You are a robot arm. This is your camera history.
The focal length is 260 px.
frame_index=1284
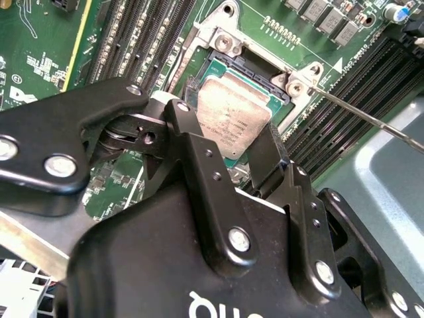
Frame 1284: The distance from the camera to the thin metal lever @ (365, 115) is 0.111 m.
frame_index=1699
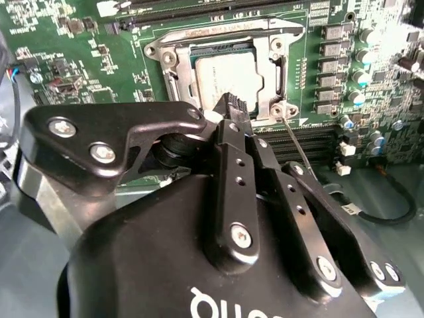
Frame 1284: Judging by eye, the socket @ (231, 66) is 0.140 m from the camera.
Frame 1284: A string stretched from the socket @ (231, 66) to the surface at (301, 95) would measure 0.043 m.
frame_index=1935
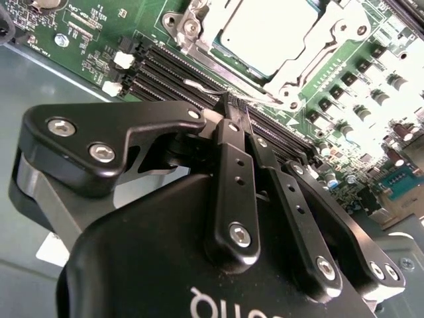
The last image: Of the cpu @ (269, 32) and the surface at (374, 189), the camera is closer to the cpu @ (269, 32).
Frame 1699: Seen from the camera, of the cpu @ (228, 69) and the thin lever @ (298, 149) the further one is the thin lever.
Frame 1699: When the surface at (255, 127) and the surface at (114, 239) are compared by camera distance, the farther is the surface at (255, 127).
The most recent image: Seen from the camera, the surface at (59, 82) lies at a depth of 0.166 m.
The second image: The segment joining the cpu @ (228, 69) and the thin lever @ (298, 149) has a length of 0.083 m.
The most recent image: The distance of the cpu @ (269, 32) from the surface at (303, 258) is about 0.124 m.
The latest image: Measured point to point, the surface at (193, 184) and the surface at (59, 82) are 0.132 m apart.
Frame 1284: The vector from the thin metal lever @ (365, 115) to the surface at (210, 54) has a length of 0.080 m.
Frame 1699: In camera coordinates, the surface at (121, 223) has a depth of 0.062 m.
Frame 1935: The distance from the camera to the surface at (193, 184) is 0.088 m.
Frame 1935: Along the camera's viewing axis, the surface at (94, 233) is 0.059 m out.
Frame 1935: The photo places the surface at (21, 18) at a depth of 0.158 m.
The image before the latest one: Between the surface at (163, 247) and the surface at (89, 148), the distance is 0.034 m.
